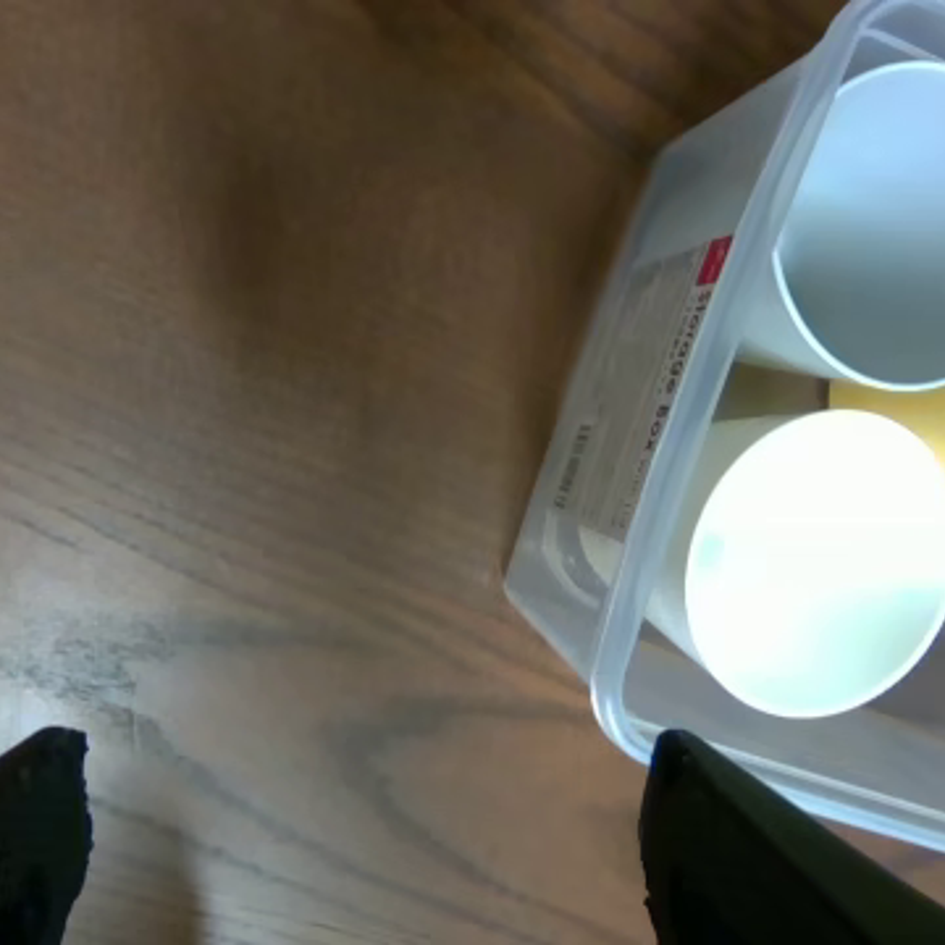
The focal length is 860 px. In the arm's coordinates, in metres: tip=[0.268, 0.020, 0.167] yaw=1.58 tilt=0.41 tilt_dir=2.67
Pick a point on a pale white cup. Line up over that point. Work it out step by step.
Pale white cup: at (809, 568)
Where the gripper would land: (239, 528)
Offset right in the image ≈ 0.136 m
Offset up in the image ≈ 0.000 m
Image right, in the arm's axes = (cos(yaw), sin(yaw)) = (cos(1.58), sin(1.58)) = (-0.009, 1.000)
Image up, in the arm's axes = (-sin(yaw), cos(yaw)) = (-1.000, -0.009)
Move = offset right × image right + offset up × image up = 0.136 × (-0.009, 1.000) + 0.000 × (-1.000, -0.009) = (-0.001, 0.136) m
New position = tip + move = (0.268, 0.020) + (-0.001, 0.136) = (0.267, 0.156) m
Distance to move = √((-0.001)² + 0.136²) = 0.136 m
Lined up already (within 0.02 m)? 0.136 ≥ 0.02, so no
